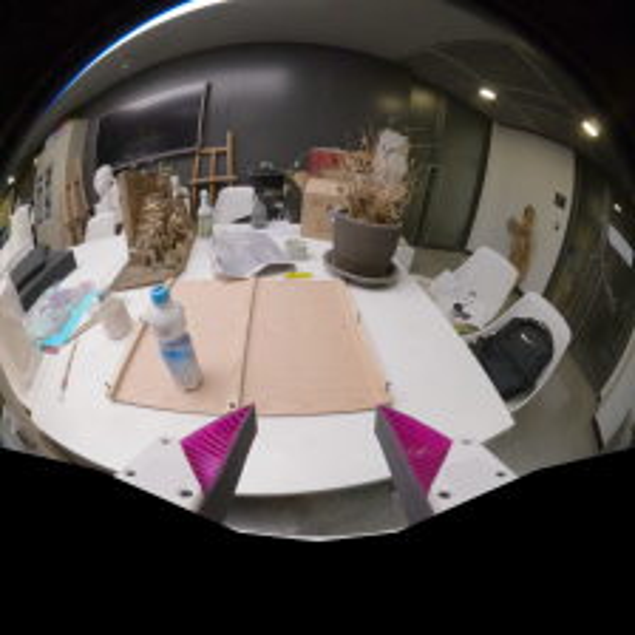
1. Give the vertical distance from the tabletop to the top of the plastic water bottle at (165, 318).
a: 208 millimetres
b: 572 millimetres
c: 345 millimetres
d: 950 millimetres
a
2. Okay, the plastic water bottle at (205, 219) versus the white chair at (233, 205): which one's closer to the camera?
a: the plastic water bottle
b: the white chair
a
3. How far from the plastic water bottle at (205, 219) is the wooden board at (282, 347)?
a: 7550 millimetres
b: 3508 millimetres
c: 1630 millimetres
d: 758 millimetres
d
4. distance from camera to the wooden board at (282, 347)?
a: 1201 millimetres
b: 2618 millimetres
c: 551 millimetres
c
